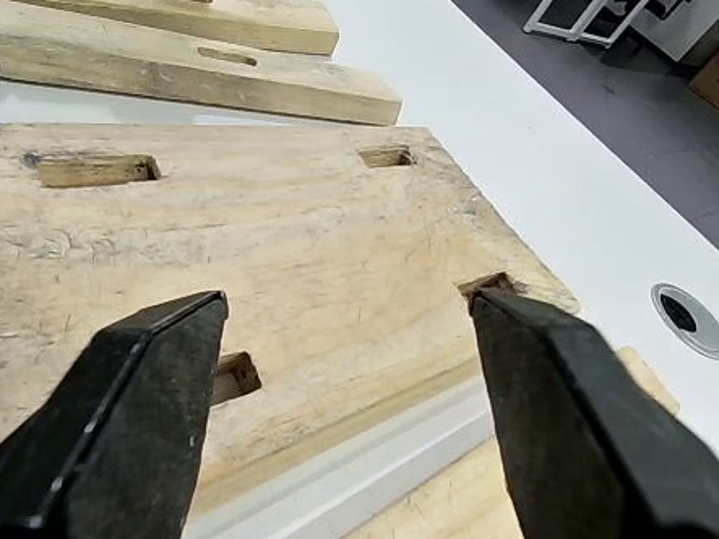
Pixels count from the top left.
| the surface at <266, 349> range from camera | 0.153 m |
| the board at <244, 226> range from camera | 0.183 m |
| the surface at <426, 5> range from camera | 0.528 m |
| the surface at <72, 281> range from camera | 0.140 m |
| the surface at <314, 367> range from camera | 0.156 m |
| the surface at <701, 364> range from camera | 0.303 m |
